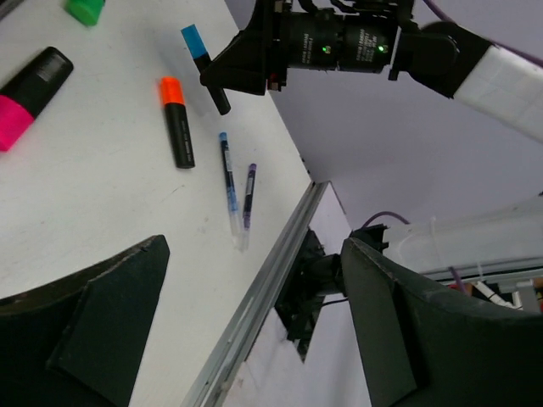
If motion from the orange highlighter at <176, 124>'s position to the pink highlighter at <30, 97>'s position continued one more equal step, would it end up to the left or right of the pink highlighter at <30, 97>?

left

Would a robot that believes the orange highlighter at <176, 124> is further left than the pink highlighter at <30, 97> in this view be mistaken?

yes

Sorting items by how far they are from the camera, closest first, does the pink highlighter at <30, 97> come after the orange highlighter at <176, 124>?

no

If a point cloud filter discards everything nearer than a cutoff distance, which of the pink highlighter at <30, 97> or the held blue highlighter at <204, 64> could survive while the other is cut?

the held blue highlighter

